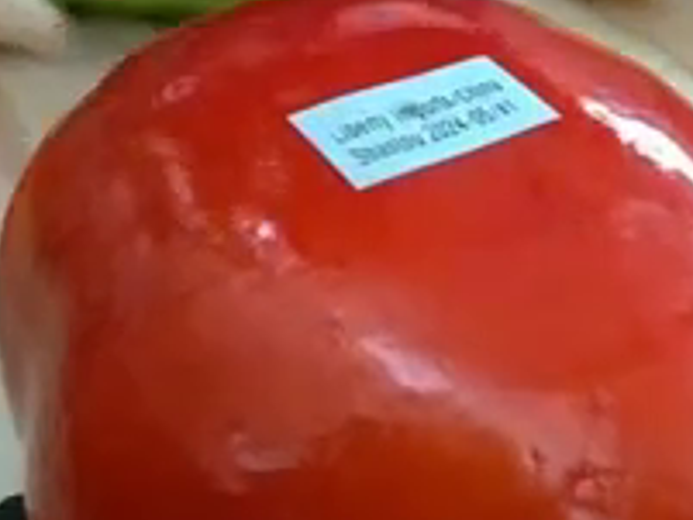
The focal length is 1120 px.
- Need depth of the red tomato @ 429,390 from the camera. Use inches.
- 3.0 inches
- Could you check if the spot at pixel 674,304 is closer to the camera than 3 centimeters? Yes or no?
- No
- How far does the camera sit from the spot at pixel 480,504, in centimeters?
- 7.5 centimeters
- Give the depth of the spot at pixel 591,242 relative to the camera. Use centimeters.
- 8.3 centimeters
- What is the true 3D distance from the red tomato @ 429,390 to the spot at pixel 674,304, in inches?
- 0.8 inches
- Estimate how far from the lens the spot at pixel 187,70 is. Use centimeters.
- 9.8 centimeters
